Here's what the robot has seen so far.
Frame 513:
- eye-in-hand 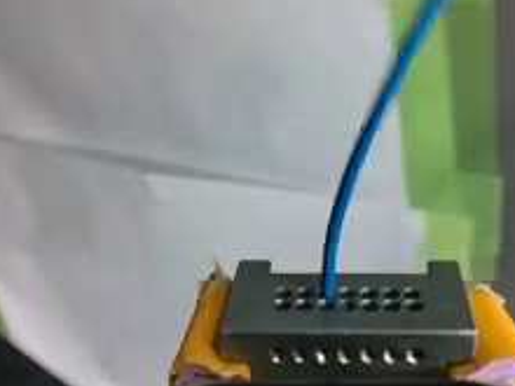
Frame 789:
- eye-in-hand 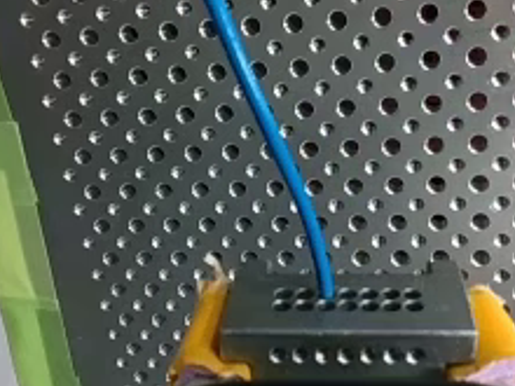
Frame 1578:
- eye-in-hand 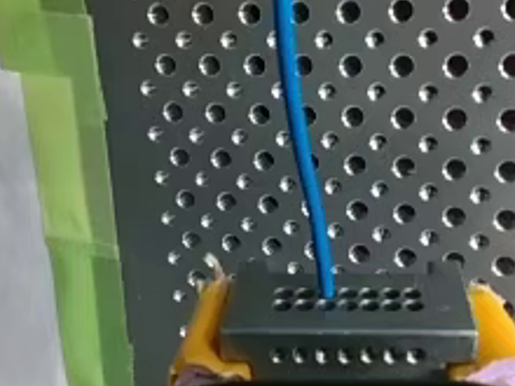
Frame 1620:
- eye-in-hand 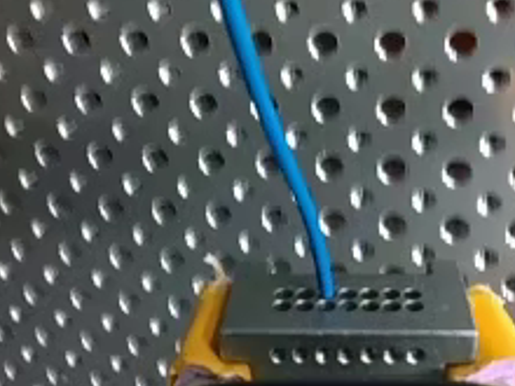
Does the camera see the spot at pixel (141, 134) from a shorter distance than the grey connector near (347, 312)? no
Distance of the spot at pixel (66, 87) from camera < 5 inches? no
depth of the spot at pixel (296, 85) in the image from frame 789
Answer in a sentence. The photo places the spot at pixel (296, 85) in the image from frame 789 at a depth of 12.9 inches.
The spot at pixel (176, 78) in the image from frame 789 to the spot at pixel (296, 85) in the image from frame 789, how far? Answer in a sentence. The real-world distance between the spot at pixel (176, 78) in the image from frame 789 and the spot at pixel (296, 85) in the image from frame 789 is approximately 2.3 inches.
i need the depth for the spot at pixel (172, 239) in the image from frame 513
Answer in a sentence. The spot at pixel (172, 239) in the image from frame 513 has a depth from the camera of 19.5 inches.
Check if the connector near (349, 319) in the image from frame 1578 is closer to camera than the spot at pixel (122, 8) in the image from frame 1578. yes
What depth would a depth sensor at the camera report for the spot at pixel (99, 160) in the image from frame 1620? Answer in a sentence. Relative to the camera, the spot at pixel (99, 160) in the image from frame 1620 sits at a depth of 9.9 inches.
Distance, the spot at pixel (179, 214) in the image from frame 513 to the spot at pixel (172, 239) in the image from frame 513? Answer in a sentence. Taking depth into account, the spot at pixel (179, 214) in the image from frame 513 and the spot at pixel (172, 239) in the image from frame 513 are 1.0 inches apart.
